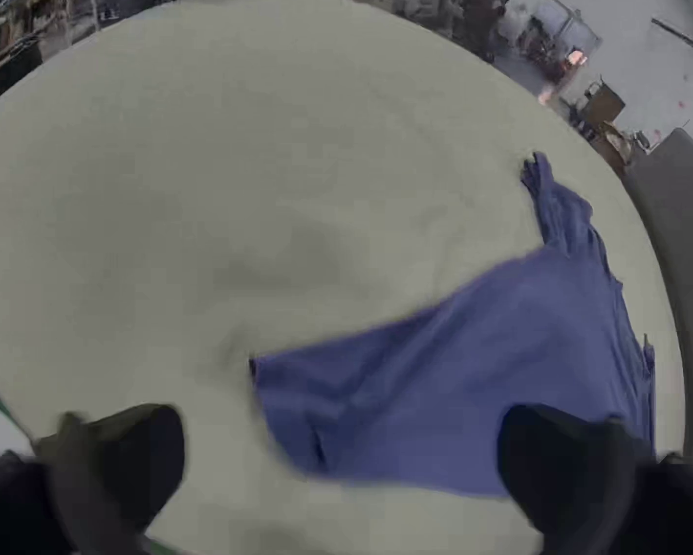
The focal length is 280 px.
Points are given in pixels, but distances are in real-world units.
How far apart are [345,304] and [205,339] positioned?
0.102m

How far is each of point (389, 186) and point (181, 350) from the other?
9.37 inches

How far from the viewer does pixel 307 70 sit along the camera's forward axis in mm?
348

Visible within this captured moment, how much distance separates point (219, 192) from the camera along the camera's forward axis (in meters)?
0.213

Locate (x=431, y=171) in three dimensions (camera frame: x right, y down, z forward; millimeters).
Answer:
(104, -128, 311)

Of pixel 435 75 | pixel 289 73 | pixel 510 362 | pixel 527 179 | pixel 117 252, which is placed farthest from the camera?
pixel 435 75

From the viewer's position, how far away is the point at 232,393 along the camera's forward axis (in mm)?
155

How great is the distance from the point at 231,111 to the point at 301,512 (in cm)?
37.3

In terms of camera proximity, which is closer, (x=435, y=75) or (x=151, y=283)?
(x=151, y=283)

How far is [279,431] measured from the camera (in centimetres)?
15.3

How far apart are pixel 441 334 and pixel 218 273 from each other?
17.5cm

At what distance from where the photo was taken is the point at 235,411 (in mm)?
150

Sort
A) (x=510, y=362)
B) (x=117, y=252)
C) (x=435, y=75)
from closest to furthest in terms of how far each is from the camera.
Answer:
(x=117, y=252), (x=510, y=362), (x=435, y=75)

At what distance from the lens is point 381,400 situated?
0.580ft

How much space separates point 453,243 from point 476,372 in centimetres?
12.8

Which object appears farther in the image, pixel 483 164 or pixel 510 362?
pixel 483 164

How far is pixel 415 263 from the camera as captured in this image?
0.241 m

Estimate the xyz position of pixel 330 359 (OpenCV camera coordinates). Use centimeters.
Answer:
(-1.1, 5.6, 18.3)

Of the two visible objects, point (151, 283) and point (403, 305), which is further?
point (403, 305)

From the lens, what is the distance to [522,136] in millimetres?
513

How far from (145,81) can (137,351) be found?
1.197ft

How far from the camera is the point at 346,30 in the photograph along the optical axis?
516 millimetres

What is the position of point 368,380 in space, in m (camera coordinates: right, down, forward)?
(0.015, 0.070, 0.182)
